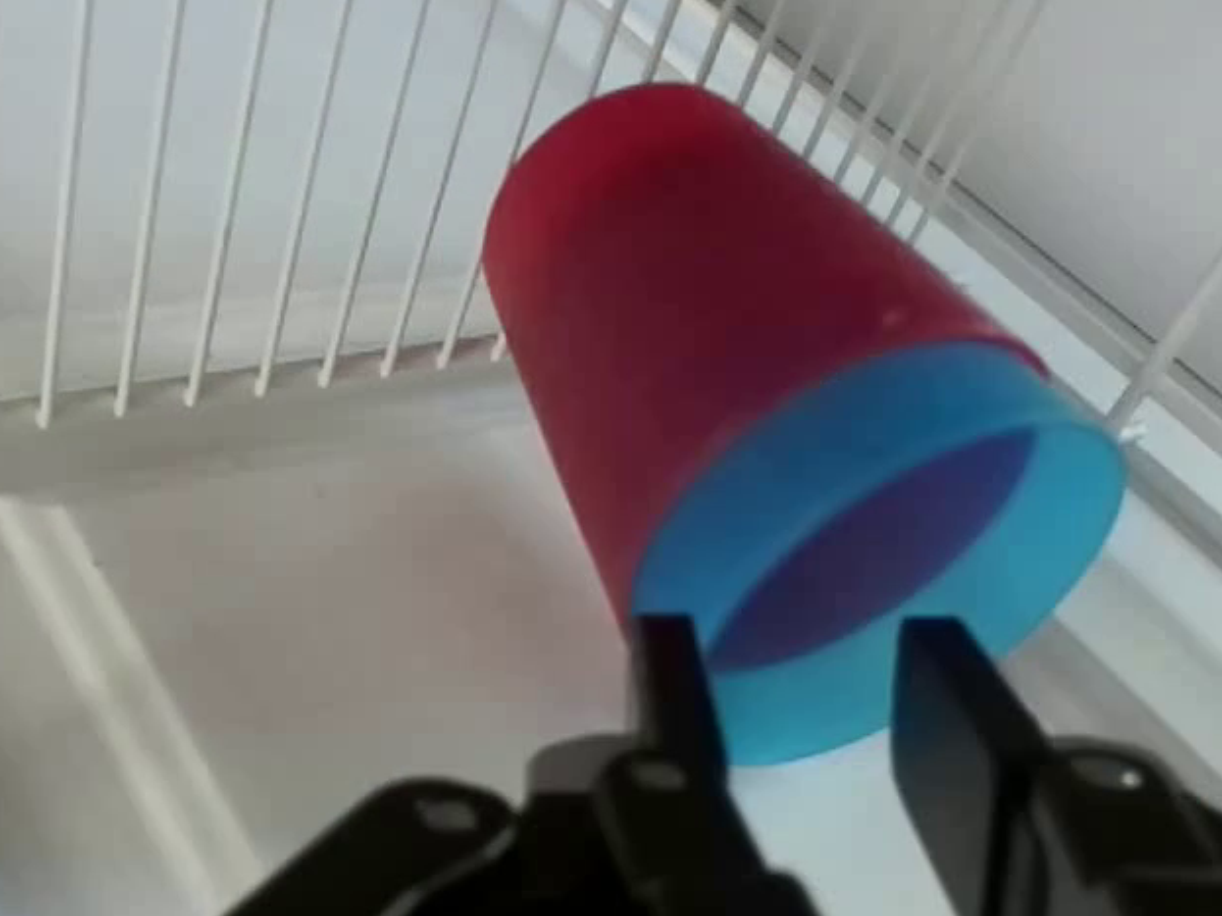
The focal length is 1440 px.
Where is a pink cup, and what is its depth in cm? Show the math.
Position in the image: (724, 265)
Edges: (586, 543), (932, 267)
Size in pixels = sqrt((932 - 586)**2 + (543 - 267)**2) = 443 px
Physical size ~ 6.2 cm
Depth = focal length * physical size / size in pixels = 1440 * 6.2 / 443 = 20.2 cm
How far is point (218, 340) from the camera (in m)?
0.28
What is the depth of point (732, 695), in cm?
21.7
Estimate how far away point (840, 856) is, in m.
0.23
